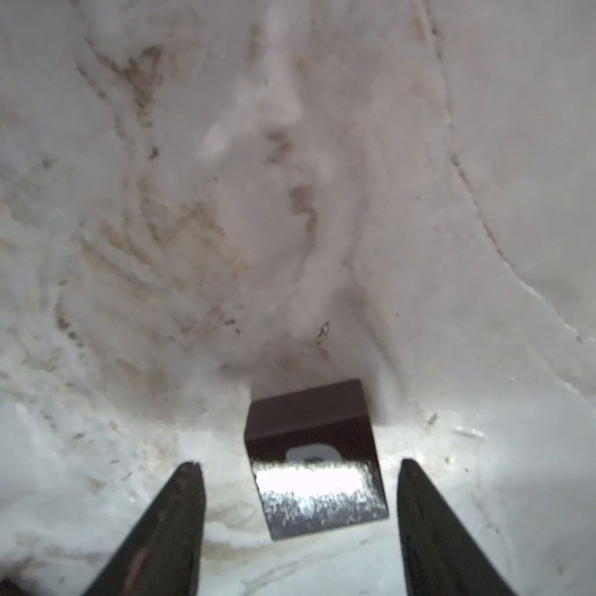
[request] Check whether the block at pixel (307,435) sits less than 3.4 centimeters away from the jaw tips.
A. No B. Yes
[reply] B.
